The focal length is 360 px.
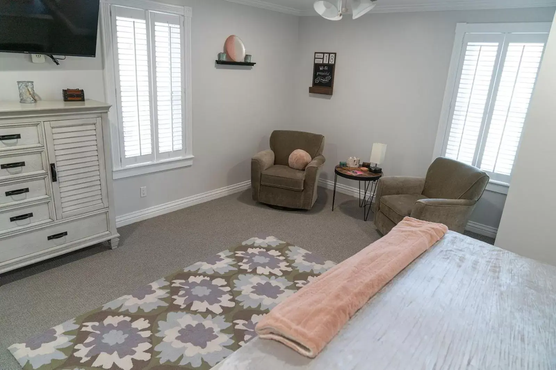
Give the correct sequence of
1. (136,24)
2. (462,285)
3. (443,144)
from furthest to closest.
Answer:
(443,144) > (136,24) > (462,285)

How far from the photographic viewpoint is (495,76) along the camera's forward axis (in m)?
3.76

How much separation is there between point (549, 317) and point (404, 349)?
31.6 inches

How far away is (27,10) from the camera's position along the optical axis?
262 centimetres

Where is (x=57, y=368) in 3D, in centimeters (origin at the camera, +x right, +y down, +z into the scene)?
(-124, 103, 204)

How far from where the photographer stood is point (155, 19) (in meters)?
3.59

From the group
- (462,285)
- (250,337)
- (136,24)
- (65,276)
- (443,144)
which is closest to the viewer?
(462,285)

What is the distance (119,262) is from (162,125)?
1550mm

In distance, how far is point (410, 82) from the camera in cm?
441

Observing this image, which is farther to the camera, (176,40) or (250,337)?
(176,40)

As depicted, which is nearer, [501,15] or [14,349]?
[14,349]

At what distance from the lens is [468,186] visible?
11.4 ft

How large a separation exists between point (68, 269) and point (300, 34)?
4.22m

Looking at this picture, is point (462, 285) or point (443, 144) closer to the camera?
point (462, 285)

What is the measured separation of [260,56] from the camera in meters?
4.84

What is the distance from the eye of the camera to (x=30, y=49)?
9.05 ft

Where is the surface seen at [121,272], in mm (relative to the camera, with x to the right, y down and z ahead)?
(-1304, 731, 3023)

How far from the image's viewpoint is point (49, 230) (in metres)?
2.90

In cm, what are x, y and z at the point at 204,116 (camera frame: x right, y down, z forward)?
(-88, -83, 438)

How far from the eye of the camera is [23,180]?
8.80ft

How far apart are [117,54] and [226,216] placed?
6.57ft

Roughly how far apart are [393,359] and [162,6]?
365 cm

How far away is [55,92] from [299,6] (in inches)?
122
